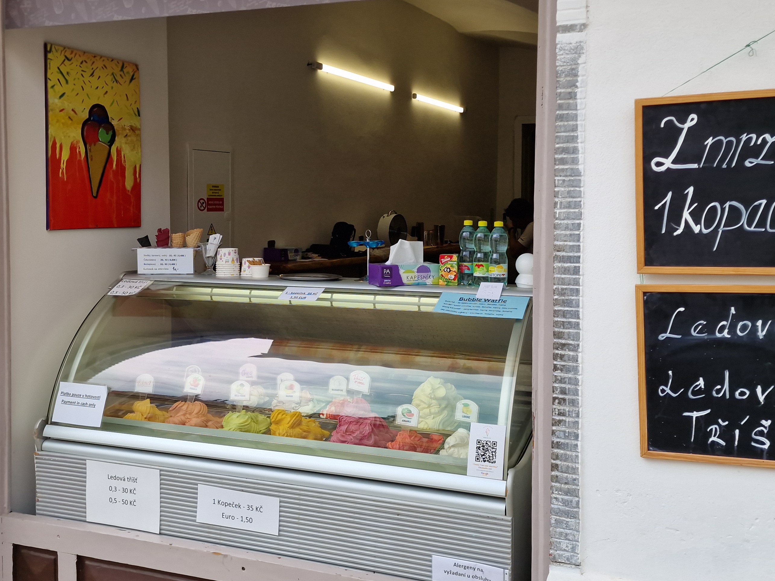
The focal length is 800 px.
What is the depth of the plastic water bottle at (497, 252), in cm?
268.3
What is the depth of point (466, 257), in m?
2.69
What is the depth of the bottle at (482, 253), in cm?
270.3
